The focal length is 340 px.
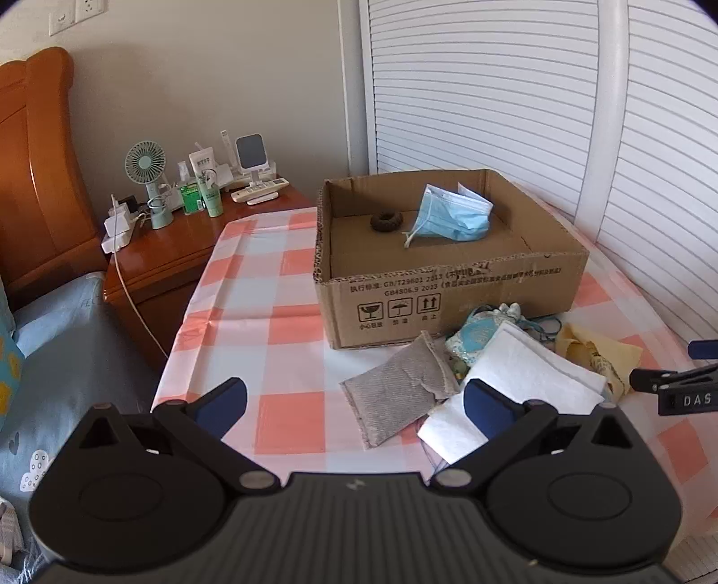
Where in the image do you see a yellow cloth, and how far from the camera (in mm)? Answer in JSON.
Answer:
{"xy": [597, 351], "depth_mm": 235}

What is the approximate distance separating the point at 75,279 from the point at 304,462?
2.516ft

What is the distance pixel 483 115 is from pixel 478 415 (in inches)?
27.11

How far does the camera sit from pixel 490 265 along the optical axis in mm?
255

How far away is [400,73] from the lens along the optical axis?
75.7 centimetres

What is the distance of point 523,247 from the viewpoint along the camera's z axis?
1.226 feet

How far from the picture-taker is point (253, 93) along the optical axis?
0.802 m

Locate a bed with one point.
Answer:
(54, 342)

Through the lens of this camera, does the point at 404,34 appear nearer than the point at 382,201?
No

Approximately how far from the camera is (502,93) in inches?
20.60

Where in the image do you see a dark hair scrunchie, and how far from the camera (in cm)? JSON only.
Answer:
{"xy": [386, 220], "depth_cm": 43.0}

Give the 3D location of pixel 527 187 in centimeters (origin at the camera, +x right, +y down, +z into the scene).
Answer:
(34.5, -23.0, 58.1)

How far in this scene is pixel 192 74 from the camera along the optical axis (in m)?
0.681

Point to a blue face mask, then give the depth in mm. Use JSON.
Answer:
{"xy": [453, 216], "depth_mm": 393}

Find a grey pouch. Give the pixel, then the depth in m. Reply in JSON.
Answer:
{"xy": [400, 387], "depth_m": 0.240}

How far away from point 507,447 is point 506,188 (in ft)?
1.405

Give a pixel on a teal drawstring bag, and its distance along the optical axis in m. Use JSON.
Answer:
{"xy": [476, 335], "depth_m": 0.255}

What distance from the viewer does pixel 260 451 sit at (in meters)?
0.231

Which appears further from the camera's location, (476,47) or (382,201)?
(476,47)

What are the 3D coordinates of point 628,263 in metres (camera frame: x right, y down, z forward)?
(0.437, -0.063, 0.400)

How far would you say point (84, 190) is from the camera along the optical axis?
1.927ft

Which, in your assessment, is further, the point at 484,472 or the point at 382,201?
the point at 382,201

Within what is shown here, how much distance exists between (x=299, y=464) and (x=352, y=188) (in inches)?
14.41
